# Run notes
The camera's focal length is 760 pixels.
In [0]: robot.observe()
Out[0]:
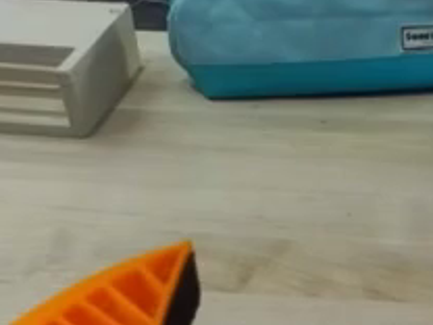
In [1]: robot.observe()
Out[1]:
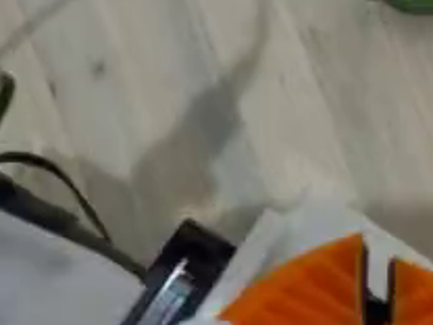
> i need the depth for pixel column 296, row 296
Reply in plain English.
Looks like 14.9 centimetres.
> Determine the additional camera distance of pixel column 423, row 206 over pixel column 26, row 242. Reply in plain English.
21.6 centimetres farther.
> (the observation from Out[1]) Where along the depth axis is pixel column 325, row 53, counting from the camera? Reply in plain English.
Maybe 42.5 centimetres.
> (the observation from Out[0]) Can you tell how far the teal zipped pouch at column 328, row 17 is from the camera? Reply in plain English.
55.5 centimetres.
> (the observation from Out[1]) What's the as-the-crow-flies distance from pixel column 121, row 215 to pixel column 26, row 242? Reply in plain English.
Best guess: 23.5 centimetres.
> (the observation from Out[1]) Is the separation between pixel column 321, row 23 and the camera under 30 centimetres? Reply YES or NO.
NO
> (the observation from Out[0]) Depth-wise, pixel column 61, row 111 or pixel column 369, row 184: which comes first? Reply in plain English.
Pixel column 369, row 184 is closer.
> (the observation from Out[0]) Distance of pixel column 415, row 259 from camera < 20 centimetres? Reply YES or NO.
NO
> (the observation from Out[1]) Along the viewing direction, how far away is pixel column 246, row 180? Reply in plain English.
42.4 centimetres, roughly.
